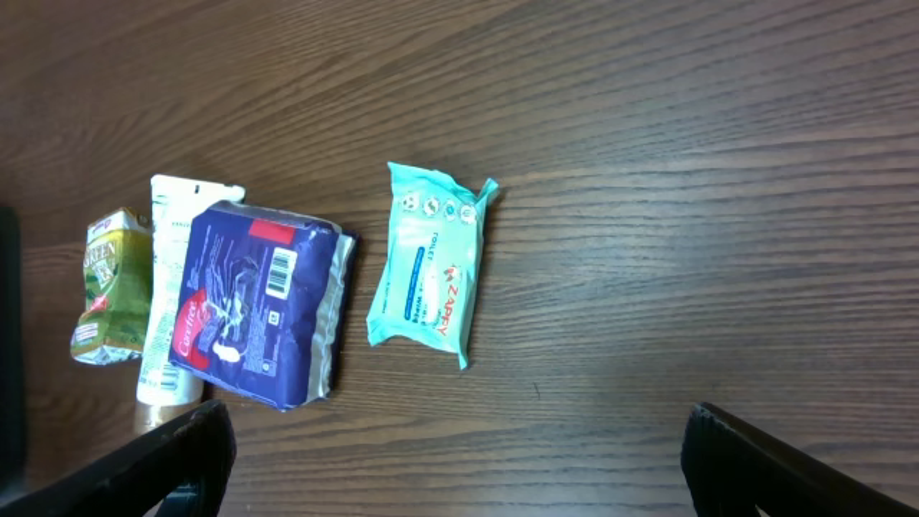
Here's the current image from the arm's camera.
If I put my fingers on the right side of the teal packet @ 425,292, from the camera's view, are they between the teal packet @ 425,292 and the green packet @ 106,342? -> no
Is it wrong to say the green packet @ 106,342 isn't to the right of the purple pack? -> no
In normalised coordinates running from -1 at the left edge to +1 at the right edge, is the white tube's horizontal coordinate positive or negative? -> negative
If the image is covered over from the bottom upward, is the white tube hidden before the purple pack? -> yes
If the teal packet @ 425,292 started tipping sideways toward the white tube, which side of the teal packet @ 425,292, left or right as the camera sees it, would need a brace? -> left
